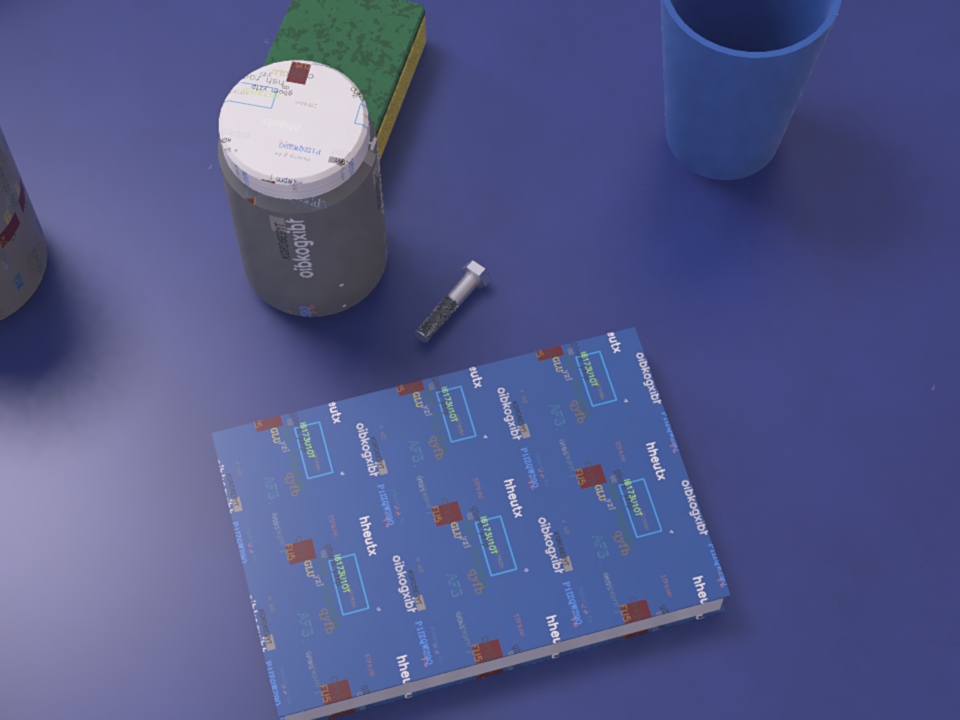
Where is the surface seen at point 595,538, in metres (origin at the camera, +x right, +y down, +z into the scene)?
(0.049, 0.076, 0.814)

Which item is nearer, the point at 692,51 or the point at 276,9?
the point at 692,51

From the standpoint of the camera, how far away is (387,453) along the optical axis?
2.731ft

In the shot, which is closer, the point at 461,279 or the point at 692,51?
the point at 692,51

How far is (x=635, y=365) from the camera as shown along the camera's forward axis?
0.851 metres

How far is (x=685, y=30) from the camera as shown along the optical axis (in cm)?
81.9

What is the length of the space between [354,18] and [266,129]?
15.4 centimetres

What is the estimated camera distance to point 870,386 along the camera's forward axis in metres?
0.869

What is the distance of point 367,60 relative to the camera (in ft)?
3.010

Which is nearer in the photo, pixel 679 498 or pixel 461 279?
pixel 679 498

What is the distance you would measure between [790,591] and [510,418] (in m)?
0.142

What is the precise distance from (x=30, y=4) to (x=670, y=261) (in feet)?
1.152

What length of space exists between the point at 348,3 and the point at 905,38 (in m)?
0.278

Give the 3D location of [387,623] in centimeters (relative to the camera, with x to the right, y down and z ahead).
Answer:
(-3.8, 11.0, 79.7)

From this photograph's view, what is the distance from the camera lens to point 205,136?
93.3 centimetres

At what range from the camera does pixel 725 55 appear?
0.814m

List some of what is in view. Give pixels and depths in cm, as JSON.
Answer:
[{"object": "cup", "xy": [734, 88], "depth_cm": 83.7}, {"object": "bolt", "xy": [453, 299], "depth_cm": 87.9}]

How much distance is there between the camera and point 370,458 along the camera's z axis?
2.727ft
